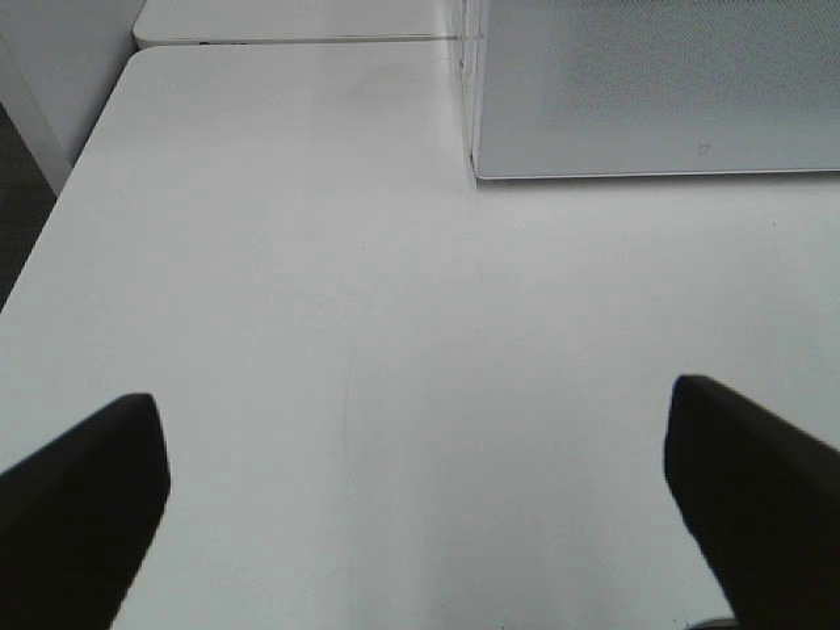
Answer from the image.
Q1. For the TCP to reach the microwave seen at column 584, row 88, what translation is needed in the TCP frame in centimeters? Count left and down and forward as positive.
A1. [-12.5, -3.9, 38.1]

